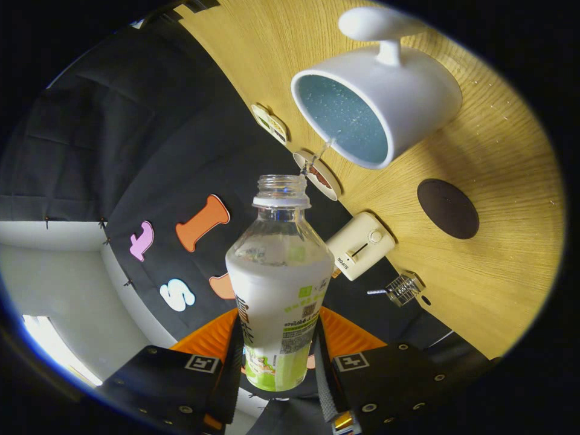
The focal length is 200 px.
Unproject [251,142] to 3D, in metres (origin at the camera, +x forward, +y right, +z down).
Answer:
(0.765, -0.158, -0.360)

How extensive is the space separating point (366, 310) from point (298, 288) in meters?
0.740

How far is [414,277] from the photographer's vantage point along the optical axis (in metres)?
0.422

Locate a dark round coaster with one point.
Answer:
(447, 208)

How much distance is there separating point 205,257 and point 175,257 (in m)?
0.189

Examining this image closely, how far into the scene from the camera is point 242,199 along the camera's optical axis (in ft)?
2.483

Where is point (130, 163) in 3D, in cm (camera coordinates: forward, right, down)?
(84.7, -93.7, -38.6)

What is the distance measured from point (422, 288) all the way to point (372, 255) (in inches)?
8.81

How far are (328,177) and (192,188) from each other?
636 mm

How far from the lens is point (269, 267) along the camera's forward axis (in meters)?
0.083

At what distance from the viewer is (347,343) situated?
0.083 m

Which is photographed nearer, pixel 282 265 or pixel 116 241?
pixel 282 265

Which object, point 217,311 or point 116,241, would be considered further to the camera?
point 116,241

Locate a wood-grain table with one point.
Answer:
(490, 284)

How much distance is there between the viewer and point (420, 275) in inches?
16.19

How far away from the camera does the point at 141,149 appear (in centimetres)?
85.1

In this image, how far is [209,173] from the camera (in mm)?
792

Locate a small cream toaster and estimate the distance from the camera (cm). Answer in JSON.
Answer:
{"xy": [360, 244], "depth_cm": 40.1}

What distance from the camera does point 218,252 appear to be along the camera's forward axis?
76.3cm

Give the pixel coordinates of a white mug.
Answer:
[379,103]

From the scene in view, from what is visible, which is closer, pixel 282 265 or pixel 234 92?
pixel 282 265
